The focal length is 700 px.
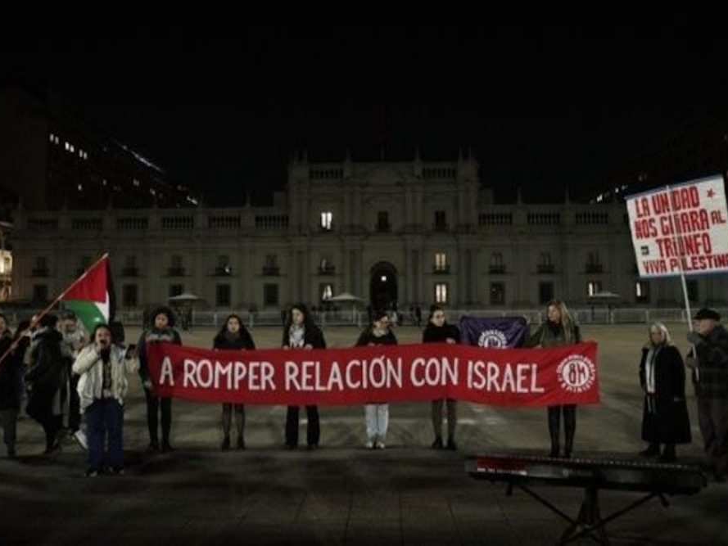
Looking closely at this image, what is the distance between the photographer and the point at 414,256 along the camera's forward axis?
190 ft

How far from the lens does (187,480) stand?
737 centimetres

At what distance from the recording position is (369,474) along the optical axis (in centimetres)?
753

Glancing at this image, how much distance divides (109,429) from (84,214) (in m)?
58.1

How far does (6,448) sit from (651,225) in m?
8.73

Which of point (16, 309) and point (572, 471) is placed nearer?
point (572, 471)

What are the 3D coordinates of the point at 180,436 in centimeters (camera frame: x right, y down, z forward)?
(-258, 230, 979)

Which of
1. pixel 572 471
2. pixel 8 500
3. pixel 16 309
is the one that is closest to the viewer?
pixel 572 471

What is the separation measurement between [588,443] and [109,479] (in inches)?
233

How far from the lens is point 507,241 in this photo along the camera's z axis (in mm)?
57927

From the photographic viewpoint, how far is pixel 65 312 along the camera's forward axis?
1121 centimetres

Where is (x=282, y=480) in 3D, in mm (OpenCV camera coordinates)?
(-861, 2178, 7334)

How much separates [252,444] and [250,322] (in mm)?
34256

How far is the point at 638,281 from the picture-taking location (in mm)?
58009

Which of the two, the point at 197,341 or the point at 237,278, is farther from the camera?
the point at 237,278

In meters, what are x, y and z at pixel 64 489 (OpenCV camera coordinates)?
(-3.01, 2.17, 7.00)

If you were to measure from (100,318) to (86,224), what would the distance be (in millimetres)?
56454

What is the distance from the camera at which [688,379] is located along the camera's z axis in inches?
607

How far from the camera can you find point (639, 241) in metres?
9.06

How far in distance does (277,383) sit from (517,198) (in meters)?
54.8

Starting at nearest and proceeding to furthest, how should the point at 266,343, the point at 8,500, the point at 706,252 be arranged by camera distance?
the point at 8,500 → the point at 706,252 → the point at 266,343

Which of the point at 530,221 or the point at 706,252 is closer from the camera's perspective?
the point at 706,252

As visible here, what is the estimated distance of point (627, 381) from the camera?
15041mm
